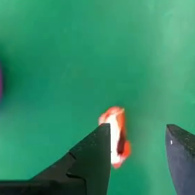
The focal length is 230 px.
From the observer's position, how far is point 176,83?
285mm

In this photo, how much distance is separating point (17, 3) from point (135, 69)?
17.0cm

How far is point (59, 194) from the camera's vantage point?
0.135 ft

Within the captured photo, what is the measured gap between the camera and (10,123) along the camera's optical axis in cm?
33.1

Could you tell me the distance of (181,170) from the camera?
0.278ft

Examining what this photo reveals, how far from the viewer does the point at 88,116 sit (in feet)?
1.03

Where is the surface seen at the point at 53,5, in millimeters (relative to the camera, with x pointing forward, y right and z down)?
(287, -54, -115)

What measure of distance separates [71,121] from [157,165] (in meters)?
0.13

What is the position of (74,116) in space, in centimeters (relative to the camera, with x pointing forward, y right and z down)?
(31.6, -3.1, 2.6)

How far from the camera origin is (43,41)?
0.978ft

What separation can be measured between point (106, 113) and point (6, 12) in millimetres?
181

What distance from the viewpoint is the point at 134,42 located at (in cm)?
28.2

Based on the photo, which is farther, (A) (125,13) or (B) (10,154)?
(B) (10,154)

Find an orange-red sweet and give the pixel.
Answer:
[115, 136]

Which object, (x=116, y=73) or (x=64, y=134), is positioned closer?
(x=116, y=73)

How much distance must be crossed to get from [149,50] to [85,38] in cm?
8.1

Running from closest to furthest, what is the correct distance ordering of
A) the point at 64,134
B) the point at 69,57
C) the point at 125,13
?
the point at 125,13, the point at 69,57, the point at 64,134

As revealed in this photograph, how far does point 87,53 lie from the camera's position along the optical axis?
29.4 cm
